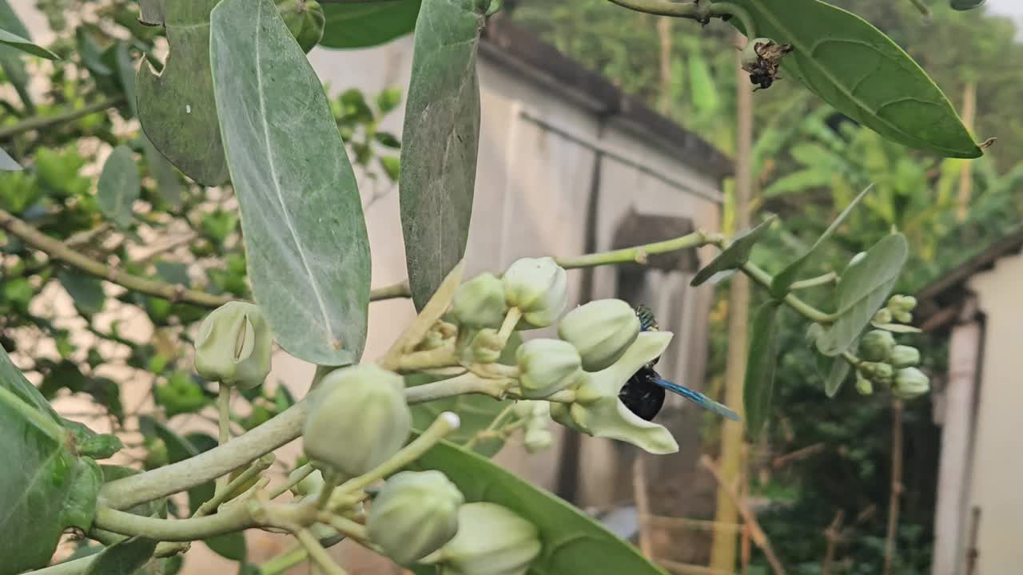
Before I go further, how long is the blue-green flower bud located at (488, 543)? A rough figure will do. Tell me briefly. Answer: 2 cm or so.
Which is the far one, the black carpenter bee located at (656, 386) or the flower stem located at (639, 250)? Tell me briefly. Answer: The more distant is the flower stem.
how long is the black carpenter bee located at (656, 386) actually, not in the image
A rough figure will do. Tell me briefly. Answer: About 3 cm.
